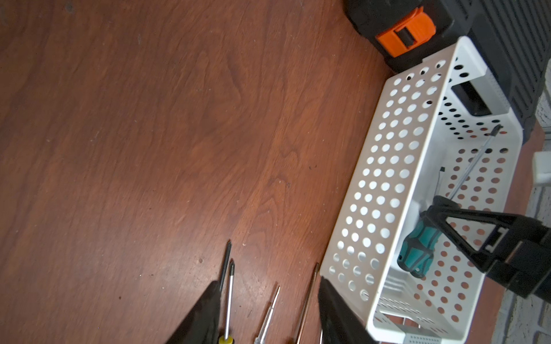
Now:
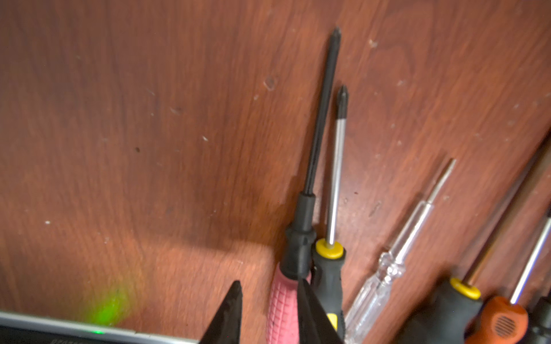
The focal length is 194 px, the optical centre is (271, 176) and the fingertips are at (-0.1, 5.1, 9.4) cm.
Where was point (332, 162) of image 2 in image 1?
[228, 294]
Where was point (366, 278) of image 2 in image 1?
out of view
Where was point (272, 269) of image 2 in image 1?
out of view
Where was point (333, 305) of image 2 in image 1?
out of view
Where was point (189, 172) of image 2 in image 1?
[149, 307]
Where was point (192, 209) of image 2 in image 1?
[145, 330]
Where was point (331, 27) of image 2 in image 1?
[228, 239]
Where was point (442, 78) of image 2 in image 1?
[271, 254]
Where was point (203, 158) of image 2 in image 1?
[160, 298]
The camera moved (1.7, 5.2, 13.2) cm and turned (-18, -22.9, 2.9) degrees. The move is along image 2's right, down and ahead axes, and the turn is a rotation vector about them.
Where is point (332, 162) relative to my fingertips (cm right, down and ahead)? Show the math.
In image 1: (228, 294)
Lens distortion: small, but non-square pixels can throw off triangulation
Depth ≈ 9.5 cm
Right of the camera = (x - centre x) * depth / focal length = (332 - 271) * 9.5 / 194 = 3.0 cm
Down from the camera = (y - centre y) * depth / focal length = (162 - 176) * 9.5 / 194 = -0.7 cm
From the fingertips = (right, down, depth) - fingertips = (3.0, -0.7, 9.5) - (-0.1, 5.1, 9.4) = (3.1, -5.8, 0.1) cm
Between the fingers? no
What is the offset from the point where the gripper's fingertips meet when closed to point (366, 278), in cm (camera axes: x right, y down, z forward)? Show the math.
In image 1: out of view, so can't triangulate
Depth ≈ 12.7 cm
Right of the camera ≈ 6.2 cm
Down from the camera ≈ 6.3 cm
From the fingertips = (right, down, depth) - fingertips = (6.2, 6.3, 12.7) - (-0.1, 5.1, 9.4) = (6.3, 1.2, 3.3) cm
Between the fingers? no
